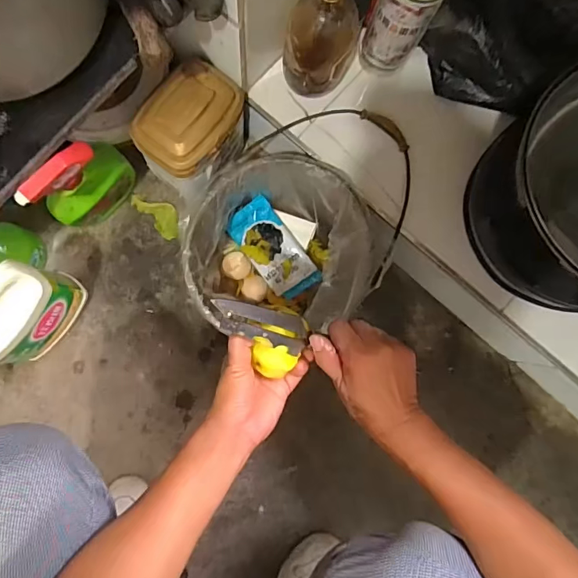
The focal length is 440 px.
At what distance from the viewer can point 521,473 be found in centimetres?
72.3

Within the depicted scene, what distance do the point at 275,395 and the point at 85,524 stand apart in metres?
0.200

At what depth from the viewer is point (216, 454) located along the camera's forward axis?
1.316 ft

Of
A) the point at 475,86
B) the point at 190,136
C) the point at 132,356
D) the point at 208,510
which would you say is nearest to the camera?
the point at 208,510

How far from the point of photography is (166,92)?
543 mm

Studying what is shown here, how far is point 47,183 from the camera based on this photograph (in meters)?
0.436

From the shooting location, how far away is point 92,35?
40.4cm

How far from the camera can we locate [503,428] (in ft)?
2.380

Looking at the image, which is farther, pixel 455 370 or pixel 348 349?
pixel 455 370

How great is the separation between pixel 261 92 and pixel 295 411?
481 mm

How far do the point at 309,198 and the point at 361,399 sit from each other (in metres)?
0.306

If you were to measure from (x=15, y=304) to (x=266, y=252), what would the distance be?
0.344 metres

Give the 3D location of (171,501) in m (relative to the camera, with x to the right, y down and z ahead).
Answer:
(-0.101, 0.177, 0.377)

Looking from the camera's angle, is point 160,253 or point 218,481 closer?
point 218,481

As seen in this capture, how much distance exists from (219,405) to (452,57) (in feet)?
1.724

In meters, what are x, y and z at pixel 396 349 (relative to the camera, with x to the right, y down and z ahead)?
(0.098, 0.056, 0.435)

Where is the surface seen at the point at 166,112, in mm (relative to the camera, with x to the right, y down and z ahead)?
(-159, -226, 543)

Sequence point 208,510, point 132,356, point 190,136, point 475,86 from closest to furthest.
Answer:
1. point 208,510
2. point 190,136
3. point 475,86
4. point 132,356

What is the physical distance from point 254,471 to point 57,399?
12.83 inches

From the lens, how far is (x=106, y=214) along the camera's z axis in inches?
27.48

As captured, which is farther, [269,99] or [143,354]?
[143,354]

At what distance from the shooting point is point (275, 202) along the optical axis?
0.661 meters

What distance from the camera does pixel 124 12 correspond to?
1.378 ft
